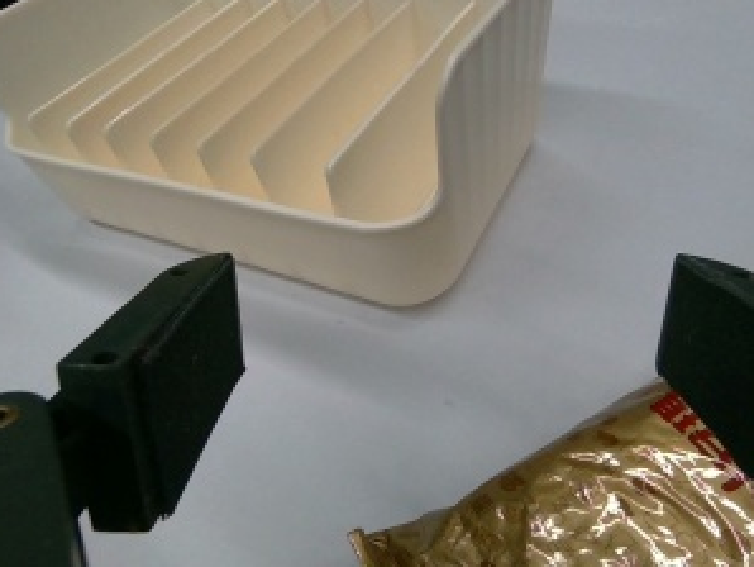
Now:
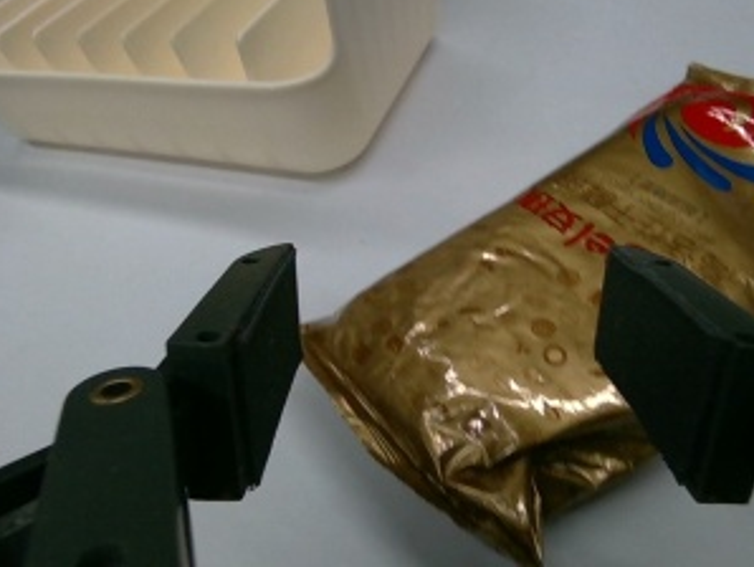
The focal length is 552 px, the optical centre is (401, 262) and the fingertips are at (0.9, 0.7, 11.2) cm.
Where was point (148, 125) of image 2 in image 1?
[216, 234]
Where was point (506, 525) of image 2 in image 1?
out of view
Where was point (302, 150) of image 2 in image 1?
[385, 286]
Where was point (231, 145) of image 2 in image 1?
[305, 266]
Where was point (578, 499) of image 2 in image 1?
out of view
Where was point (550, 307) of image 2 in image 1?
out of view
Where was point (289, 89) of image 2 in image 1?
[381, 232]
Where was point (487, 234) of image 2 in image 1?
[617, 452]
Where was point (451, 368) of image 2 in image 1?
out of view
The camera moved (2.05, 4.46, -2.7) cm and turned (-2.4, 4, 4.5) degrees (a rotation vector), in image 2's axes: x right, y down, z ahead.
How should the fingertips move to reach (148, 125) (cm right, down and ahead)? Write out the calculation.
Match in image 1: (216, 234)
Lens distortion: small
With the camera's turn undone = (216, 234) rotated by (2.4, -4, -4.5) degrees = (169, 226)
Disparity in y = 226 - 125 = 101 px
Pixels from centre = 226 - 262 = -36 px
Depth = (focal length * move down - pixels from centre * move ahead) / disparity = (552 * 4.46 - (-36) * (-2.7)) / 101 = (2461.92 - 97.2) / 101 = 2364.72 / 101 = 23.4 cm
Right of the camera = (x - centre x) * depth / focal length = (148 - 401) * 23.4 / 552 = -10.7 cm
Down from the camera = (y - centre y) * depth / focal length = (125 - 262) * 23.4 / 552 = -5.8 cm
From the fingertips = (right, down, depth) - fingertips = (-10.7, -5.8, 23.4) - (0.9, 0.7, 11.2) = (-11.6, -6.5, 12.2) cm
If I closed now, would that point be between the fingertips? no
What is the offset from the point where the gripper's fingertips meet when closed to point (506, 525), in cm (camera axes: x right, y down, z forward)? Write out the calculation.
Match in image 1: out of view, so can't triangulate
Depth by eye ≈ 11.6 cm
Right of the camera = (x - centre x) * depth / focal length = (506 - 401) * 11.6 / 552 = 2.2 cm
Down from the camera = (y - centre y) * depth / focal length = (525 - 262) * 11.6 / 552 = 5.5 cm
From the fingertips = (right, down, depth) - fingertips = (2.2, 5.5, 11.6) - (0.9, 0.7, 11.2) = (1.3, 4.8, 0.4) cm
If I closed now, would that point be between the fingertips? no
